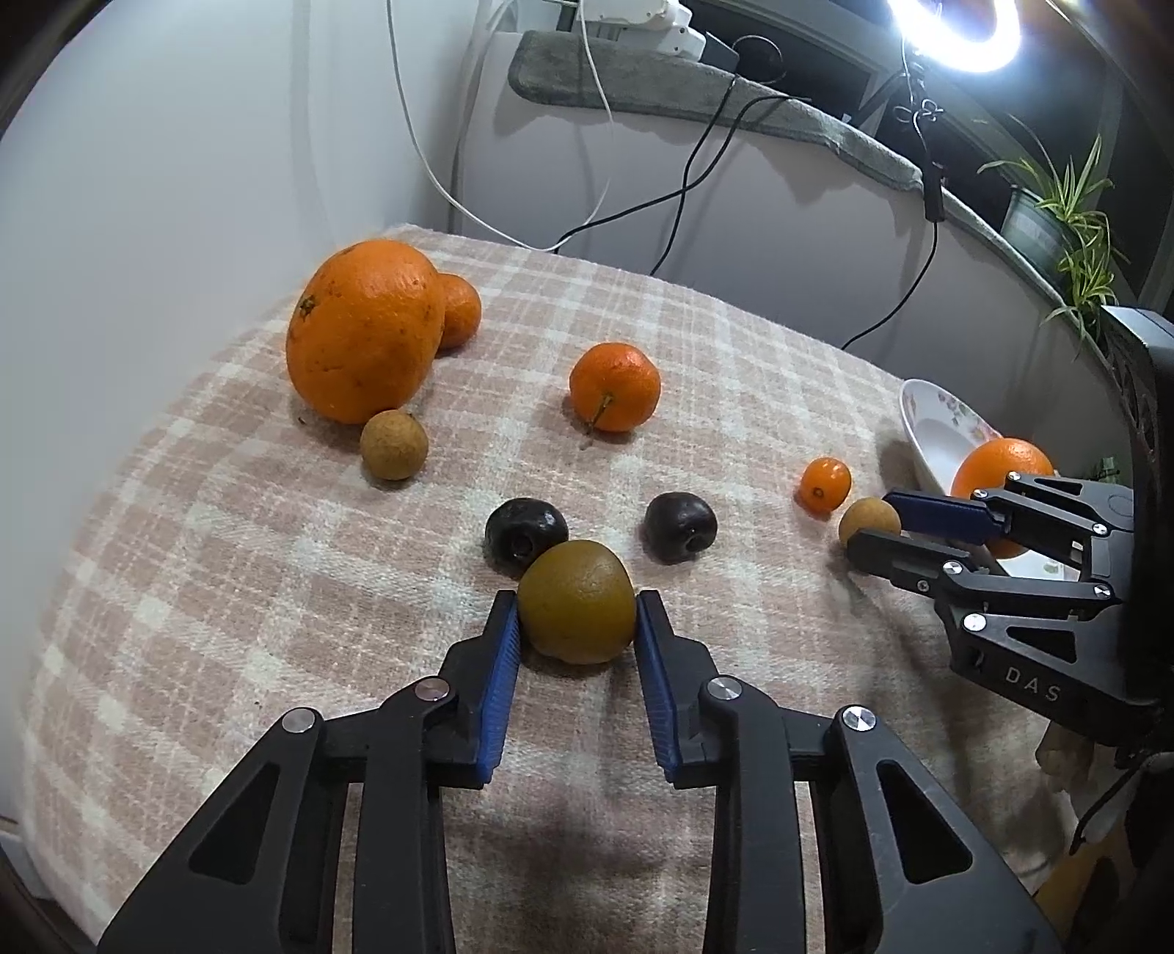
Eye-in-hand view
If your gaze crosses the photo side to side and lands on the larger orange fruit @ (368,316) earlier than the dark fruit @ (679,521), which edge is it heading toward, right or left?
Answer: right
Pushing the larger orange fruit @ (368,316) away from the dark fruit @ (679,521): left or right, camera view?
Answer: left
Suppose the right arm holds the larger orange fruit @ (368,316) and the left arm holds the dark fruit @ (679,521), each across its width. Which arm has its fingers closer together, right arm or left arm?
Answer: left arm
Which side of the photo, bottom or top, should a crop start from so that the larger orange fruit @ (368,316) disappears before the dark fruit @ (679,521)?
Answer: top
